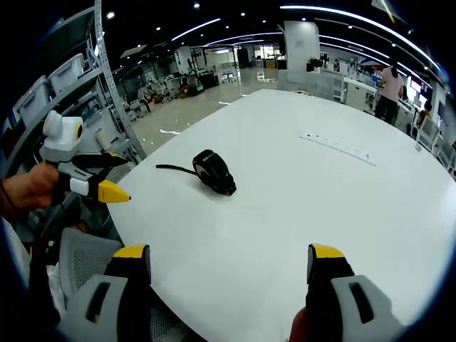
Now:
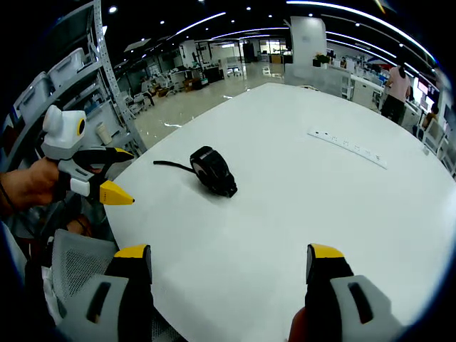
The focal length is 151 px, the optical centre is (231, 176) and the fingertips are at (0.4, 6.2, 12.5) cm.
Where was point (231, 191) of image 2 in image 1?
[230, 190]
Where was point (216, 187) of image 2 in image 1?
[217, 185]
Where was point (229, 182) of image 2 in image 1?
[229, 182]
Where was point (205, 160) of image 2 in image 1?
[207, 162]
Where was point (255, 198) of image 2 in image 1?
[254, 198]
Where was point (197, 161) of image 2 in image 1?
[199, 163]
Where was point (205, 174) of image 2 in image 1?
[207, 175]
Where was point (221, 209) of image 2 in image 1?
[221, 208]
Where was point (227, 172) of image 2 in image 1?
[227, 172]
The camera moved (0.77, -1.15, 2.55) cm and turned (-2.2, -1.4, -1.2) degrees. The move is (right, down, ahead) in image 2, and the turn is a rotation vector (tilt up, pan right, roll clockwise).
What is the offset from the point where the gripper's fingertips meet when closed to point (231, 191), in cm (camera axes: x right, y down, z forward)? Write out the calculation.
Match in image 1: (230, 190)
Lens distortion: small
Without the rotation = (230, 190) rotated by (2.2, 1.4, 1.2) degrees = (233, 184)
Parallax in y = 184 − 191 = -7 px, too small to triangulate
Depth by eye ≈ 29.8 cm
Right of the camera = (x − centre x) × depth / focal length = (231 − 231) × 29.8 / 151 = 0.0 cm
Down from the camera = (y − centre y) × depth / focal length = (191 − 176) × 29.8 / 151 = 3.0 cm
Offset = (right, down, depth) − fingertips = (0.0, 3.0, 29.8) − (0.4, 6.2, 12.5) = (-0.4, -3.2, 17.3) cm
If I closed now, would that point be between the fingertips? no
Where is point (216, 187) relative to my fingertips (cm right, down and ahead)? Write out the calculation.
Match in image 1: (217, 185)
Lens distortion: small
Without the rotation = (217, 185) rotated by (2.2, 1.4, 1.2) degrees = (221, 179)
Parallax in y = 179 − 187 = -8 px, too small to triangulate
Depth by eye ≈ 29.0 cm
Right of the camera ≈ -2.7 cm
Down from the camera ≈ 2.1 cm
Offset = (right, down, depth) − fingertips = (-2.7, 2.1, 29.0) − (0.4, 6.2, 12.5) = (-3.1, -4.1, 16.5) cm
If I closed now, would that point be between the fingertips? no
